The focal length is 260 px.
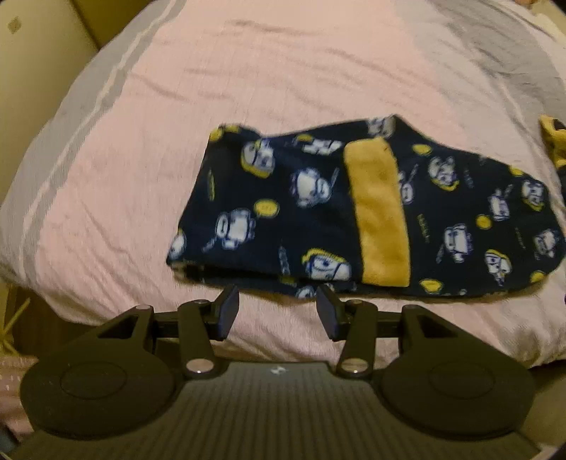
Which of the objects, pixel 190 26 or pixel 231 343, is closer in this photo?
pixel 231 343

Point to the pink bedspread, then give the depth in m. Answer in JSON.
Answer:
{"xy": [248, 71], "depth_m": 0.526}

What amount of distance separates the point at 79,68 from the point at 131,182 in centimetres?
170.8

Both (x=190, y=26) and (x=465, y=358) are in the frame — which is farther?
(x=190, y=26)

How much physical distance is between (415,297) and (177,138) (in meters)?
0.475

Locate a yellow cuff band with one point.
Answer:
(379, 216)

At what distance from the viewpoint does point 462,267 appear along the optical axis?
0.295 metres

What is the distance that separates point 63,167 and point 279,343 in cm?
62.0

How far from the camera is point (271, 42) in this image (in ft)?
1.866

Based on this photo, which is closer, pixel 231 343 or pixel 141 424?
pixel 141 424

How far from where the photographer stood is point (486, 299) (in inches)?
11.31

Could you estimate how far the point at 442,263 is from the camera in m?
0.301

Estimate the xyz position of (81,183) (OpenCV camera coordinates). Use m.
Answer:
(-0.421, -0.099, 0.449)

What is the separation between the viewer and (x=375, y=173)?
12.54 inches

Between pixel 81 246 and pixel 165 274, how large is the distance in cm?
20.9

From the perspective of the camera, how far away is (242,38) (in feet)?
1.931

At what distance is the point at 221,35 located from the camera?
610mm

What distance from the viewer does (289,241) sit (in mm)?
315

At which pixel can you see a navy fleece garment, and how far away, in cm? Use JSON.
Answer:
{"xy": [311, 212], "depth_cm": 32.6}

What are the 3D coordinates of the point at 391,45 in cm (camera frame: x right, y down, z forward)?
(31.0, -50.1, 54.0)
